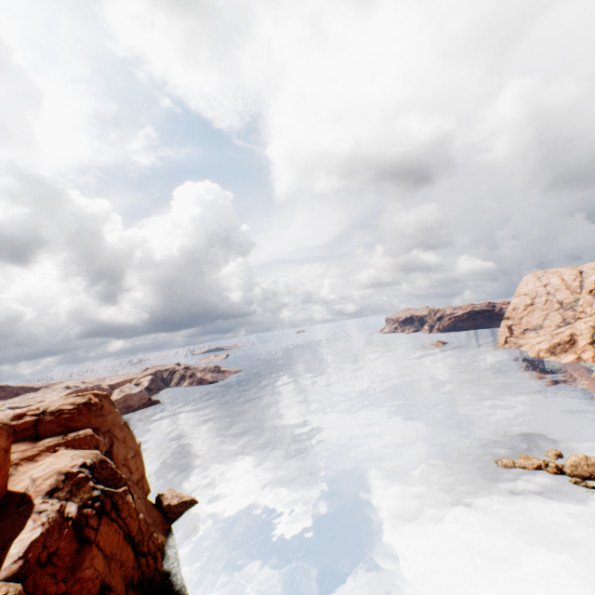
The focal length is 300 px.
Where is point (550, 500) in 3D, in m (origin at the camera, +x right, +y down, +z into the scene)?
(30.23, 24.24, 35.50)

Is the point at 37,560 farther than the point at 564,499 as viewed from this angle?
No

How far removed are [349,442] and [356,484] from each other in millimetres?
14321

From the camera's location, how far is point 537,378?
77.0 meters

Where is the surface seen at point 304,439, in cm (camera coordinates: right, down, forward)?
(150, 3044, 6388)

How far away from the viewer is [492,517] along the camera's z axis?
113 feet

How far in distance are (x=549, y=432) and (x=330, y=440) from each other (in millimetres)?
38130

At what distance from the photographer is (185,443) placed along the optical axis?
7219 cm

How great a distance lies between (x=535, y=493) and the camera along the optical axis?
3716 centimetres

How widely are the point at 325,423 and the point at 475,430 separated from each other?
3092 cm

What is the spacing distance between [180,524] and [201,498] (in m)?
5.70

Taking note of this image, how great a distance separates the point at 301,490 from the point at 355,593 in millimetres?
18388

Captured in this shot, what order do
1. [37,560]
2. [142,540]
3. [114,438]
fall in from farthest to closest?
[114,438] → [142,540] → [37,560]

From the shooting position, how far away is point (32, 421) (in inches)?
1599

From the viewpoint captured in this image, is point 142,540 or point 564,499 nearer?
point 142,540

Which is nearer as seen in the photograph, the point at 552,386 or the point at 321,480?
the point at 321,480

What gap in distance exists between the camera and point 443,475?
43.7 m

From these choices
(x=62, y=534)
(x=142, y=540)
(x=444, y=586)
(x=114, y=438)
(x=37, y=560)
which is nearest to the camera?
(x=37, y=560)

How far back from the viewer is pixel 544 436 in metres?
49.6

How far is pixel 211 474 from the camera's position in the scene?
181ft

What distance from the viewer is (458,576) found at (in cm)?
2812

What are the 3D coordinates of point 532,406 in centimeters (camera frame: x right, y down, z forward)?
(4845, 2255, 6141)

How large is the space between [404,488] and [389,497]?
302 centimetres
